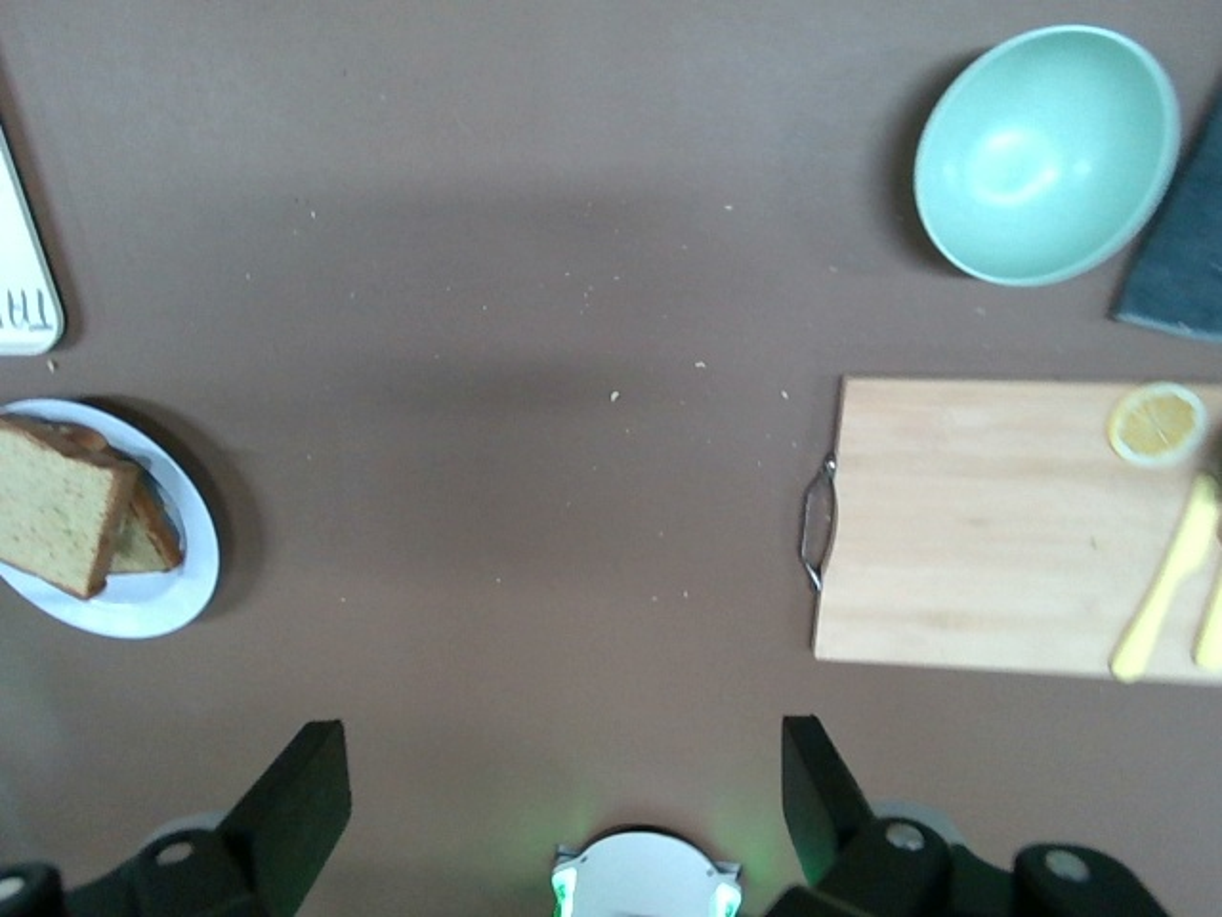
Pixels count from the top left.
need width of the cutting board 23.5 centimetres
I'd like the distance from the camera to the cutting board. 54.4 centimetres
How much distance lies between the cutting board at pixel (999, 545) and the slice at pixel (65, 495), point to point? 69.7 centimetres
nearer the camera? the slice at pixel (65, 495) or the plate at pixel (142, 606) the slice
